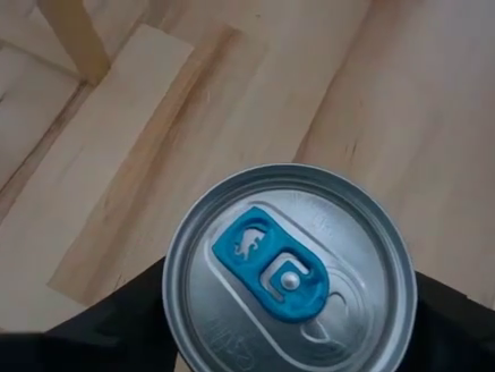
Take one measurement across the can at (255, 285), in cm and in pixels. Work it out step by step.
True size ≈ 5.3 cm
Endpoints: (163, 285), (415, 285)
Size in the image = 415 − 163 = 252 px
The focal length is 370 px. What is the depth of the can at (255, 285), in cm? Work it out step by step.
Distance from the camera = focal length × true size / size in the image = 370 × 5.3 / 252 = 7.8 cm
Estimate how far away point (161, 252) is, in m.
0.209
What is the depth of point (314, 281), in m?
0.075
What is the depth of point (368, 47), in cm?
25.1
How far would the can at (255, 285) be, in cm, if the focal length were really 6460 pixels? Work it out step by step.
Distance from the camera = focal length × true size / size in the image = 6460 × 5.3 / 252 = 135.9 cm
